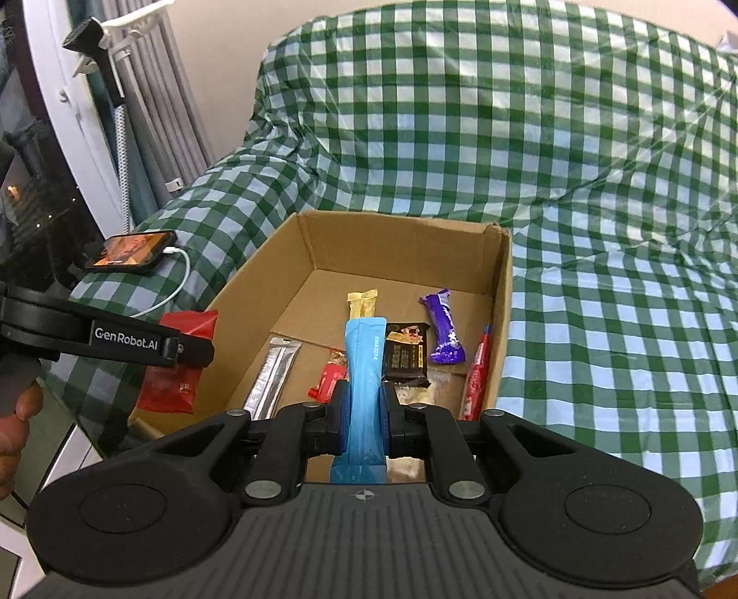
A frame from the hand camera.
<question>I'd like the distance from the camera to the slim blue stick pack @ (365, 369).</question>
<answer>13.9cm.</answer>
<question>Which is nearer to the camera, would you say: the point at (427, 91) or the point at (498, 310)?</question>
<answer>The point at (498, 310).</answer>
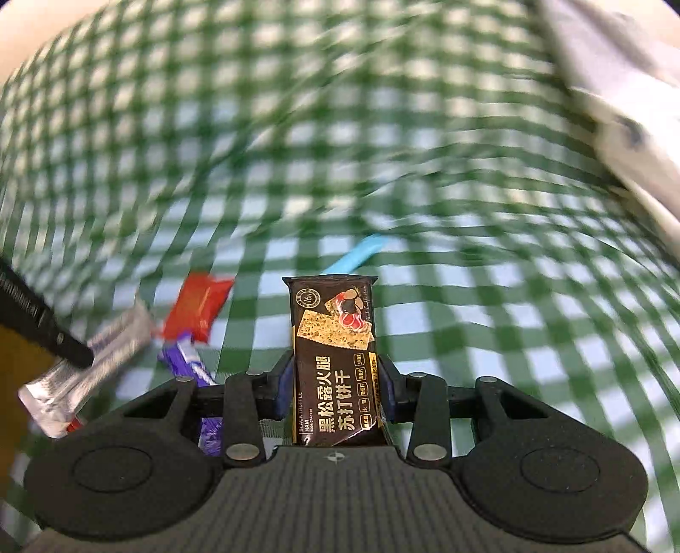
<question>I'd like the distance from the camera to the point at (322, 196).</question>
<answer>42.8cm.</answer>
<question>Which is nearer to the camera, would you say: the point at (446, 268) or the dark cracker packet @ (334, 362)?</question>
<answer>The dark cracker packet @ (334, 362).</answer>
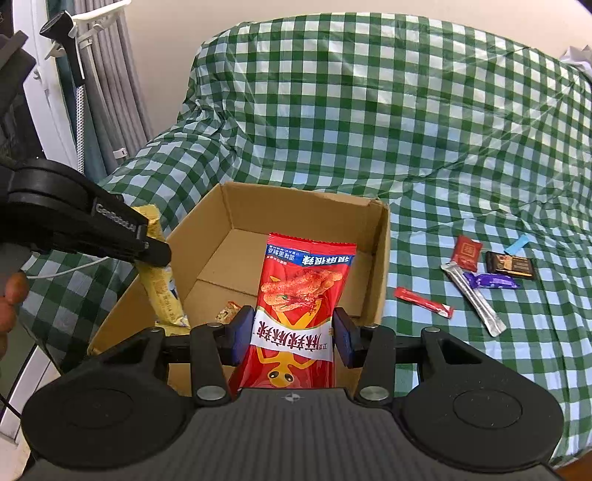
<question>I'd like the distance from the camera to the red sachet @ (424, 303).</question>
<answer>39.1cm.</answer>
<question>Which is nearer to the camera, would you say: the red spicy snack bag @ (303, 296) or the loose sweets @ (481, 273)?</question>
<answer>The red spicy snack bag.</answer>
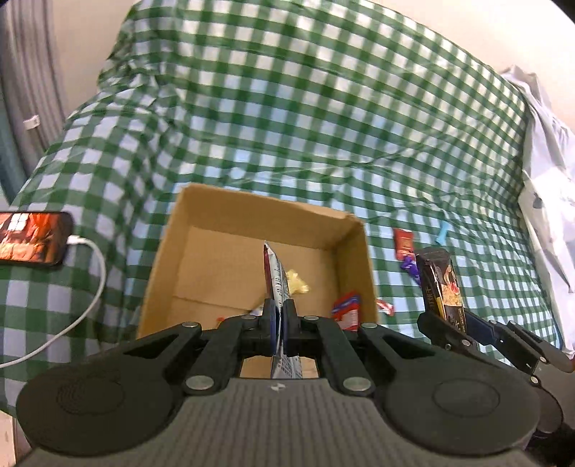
<question>I'd like the distance from the camera to the yellow snack @ (298, 282).</question>
<answer>42.4cm.</answer>
<question>Which is nearer to the camera, would you say: the red-and-white packet @ (347, 311) or the small red sweet @ (385, 307)?</question>
<answer>The red-and-white packet.</answer>
